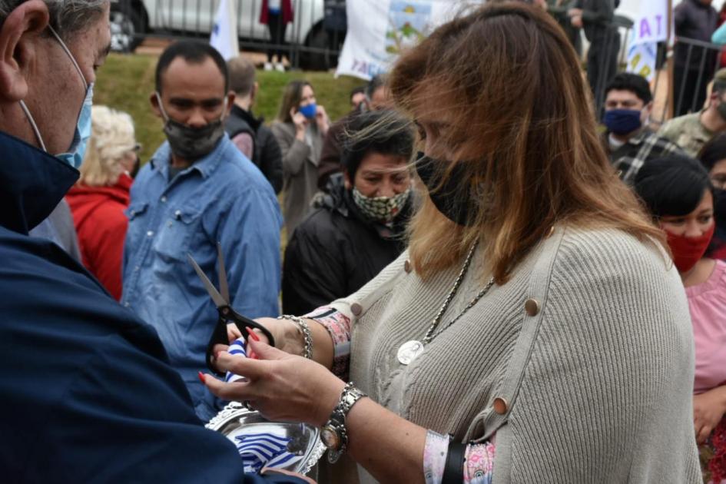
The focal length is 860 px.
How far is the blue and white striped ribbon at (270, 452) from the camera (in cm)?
181.6
